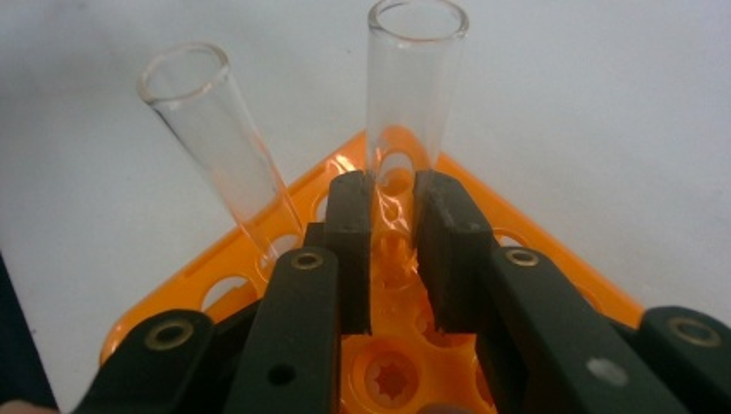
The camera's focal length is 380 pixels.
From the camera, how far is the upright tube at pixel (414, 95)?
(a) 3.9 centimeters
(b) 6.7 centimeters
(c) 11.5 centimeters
b
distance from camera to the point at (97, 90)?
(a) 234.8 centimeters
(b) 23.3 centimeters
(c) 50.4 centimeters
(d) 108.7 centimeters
b
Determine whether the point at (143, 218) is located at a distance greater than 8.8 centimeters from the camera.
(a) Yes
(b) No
a
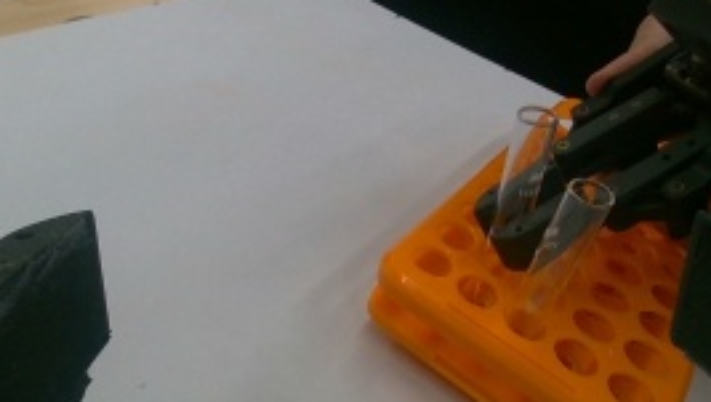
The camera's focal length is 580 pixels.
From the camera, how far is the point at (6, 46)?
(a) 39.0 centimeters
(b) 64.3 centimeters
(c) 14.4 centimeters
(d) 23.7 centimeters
a
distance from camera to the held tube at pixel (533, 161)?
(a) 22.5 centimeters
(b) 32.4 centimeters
a
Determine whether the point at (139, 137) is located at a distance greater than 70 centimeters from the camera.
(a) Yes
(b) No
b
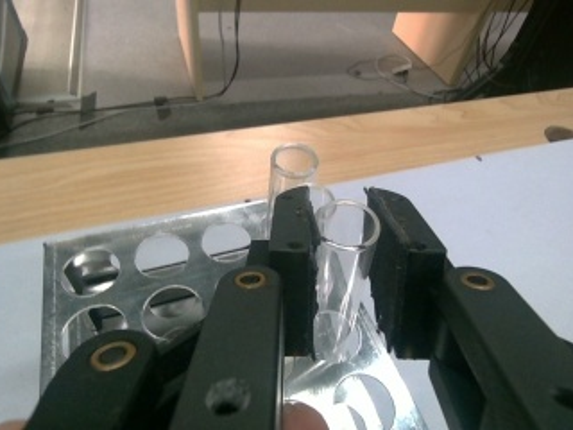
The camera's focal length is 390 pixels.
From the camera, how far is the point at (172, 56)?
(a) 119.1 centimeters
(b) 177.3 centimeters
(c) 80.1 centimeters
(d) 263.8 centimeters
b
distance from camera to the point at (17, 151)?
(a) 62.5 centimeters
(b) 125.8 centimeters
b
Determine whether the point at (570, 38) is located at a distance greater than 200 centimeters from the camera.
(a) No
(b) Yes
a
